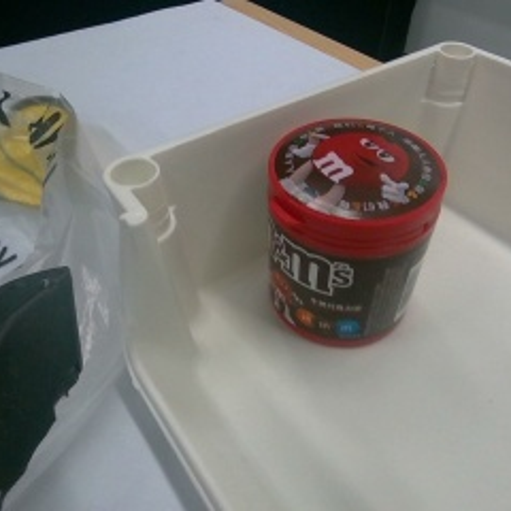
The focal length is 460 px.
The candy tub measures 5.6 centimetres across.
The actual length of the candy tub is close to 9.2 centimetres.
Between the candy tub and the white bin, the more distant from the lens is the white bin.
